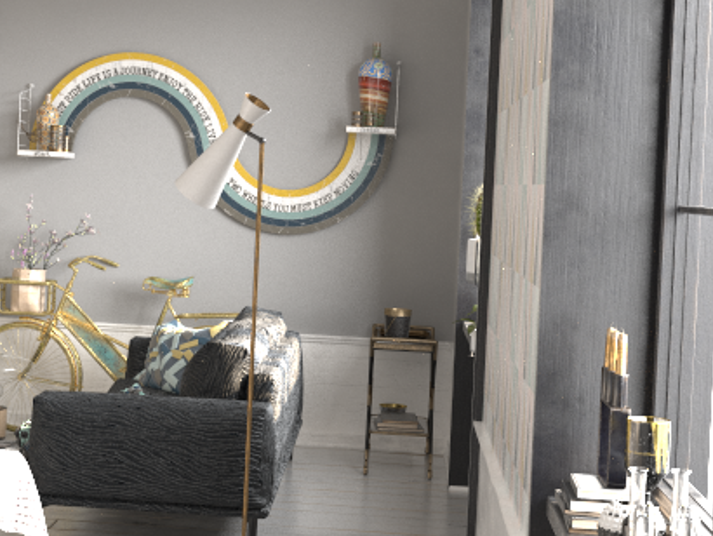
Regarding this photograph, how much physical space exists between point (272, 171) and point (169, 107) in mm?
654

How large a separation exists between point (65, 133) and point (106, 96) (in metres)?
0.33

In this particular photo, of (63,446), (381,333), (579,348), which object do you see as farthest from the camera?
(381,333)

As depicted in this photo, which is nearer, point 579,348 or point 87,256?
point 579,348

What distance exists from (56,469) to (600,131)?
10.2 feet

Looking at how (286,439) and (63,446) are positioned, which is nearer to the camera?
(63,446)

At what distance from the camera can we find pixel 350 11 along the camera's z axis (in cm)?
821

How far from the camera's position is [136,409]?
222 inches

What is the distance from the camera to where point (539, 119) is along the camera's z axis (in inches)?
149

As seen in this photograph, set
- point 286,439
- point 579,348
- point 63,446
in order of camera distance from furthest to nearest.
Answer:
1. point 286,439
2. point 63,446
3. point 579,348

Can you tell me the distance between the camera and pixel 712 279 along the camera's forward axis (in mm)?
3178

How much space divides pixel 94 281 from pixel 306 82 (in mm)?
1580

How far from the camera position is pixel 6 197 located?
8.32 meters

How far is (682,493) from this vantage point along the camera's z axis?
8.17 feet

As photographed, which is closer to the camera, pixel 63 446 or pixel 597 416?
pixel 597 416

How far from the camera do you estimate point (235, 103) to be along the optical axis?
8.25 meters

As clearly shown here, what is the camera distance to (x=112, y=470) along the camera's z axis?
5605 millimetres

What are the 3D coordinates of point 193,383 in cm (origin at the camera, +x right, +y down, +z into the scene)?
(-63, 45, 594)

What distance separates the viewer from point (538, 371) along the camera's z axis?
3.20m

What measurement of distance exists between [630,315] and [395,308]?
15.0 ft

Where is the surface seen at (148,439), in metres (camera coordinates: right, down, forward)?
(-0.76, 0.62, 5.59)

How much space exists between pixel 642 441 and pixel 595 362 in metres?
0.64

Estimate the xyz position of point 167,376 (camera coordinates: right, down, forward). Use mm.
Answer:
(-869, 498, 7066)
